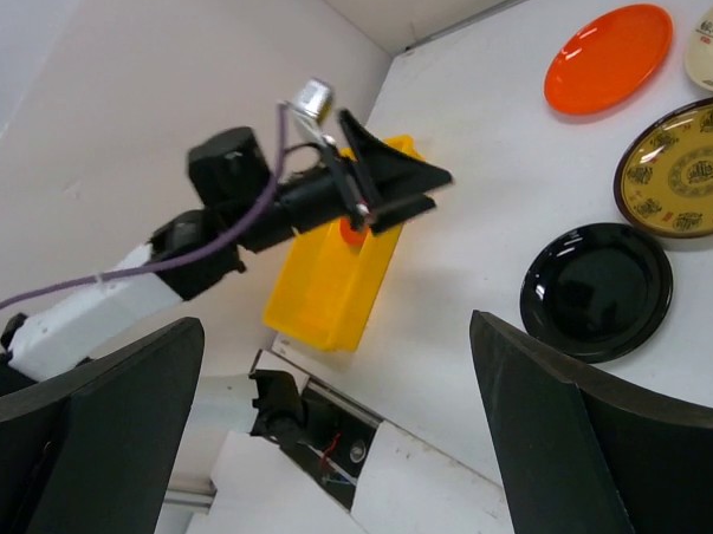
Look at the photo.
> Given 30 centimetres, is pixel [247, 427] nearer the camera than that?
no
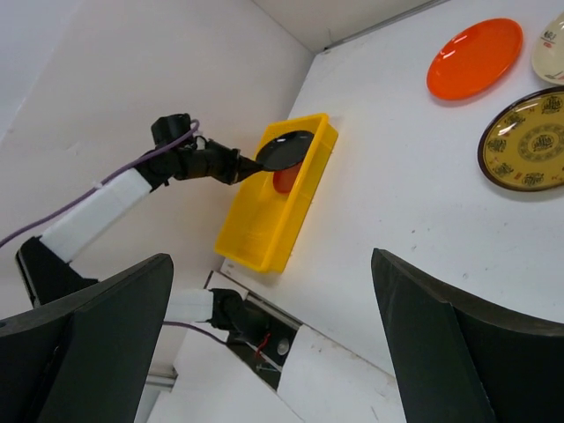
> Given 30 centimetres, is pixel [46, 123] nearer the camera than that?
no
